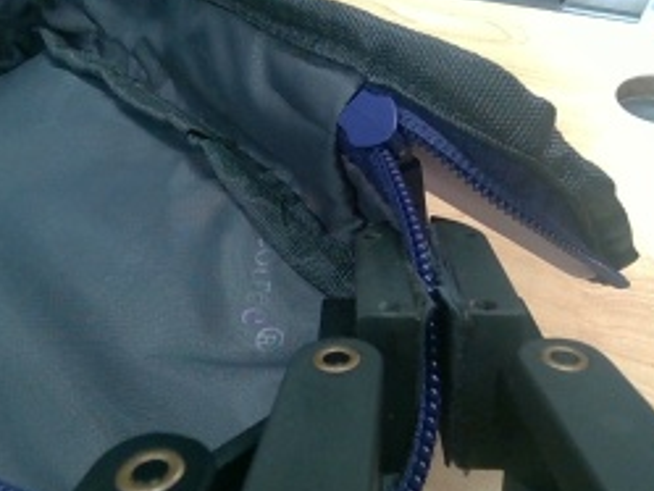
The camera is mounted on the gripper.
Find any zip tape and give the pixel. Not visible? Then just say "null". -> (416,261)
